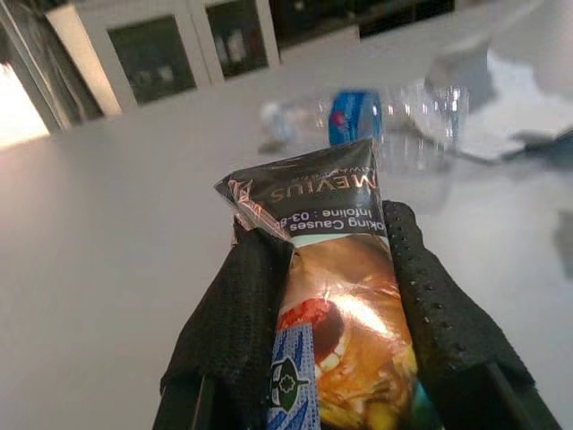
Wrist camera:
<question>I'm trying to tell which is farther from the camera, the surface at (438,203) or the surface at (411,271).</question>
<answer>the surface at (438,203)</answer>
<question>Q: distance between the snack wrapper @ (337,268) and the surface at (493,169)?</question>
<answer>19.6 cm</answer>
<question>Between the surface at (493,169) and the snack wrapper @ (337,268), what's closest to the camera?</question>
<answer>the snack wrapper @ (337,268)</answer>
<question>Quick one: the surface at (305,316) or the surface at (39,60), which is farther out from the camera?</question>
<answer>the surface at (39,60)</answer>
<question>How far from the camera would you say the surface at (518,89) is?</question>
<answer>29.7 cm</answer>
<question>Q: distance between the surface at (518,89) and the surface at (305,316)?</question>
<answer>31.8 cm</answer>
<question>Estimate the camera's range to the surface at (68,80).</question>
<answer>122.0 cm</answer>
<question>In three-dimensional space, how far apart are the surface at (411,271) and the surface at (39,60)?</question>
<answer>150.6 cm</answer>
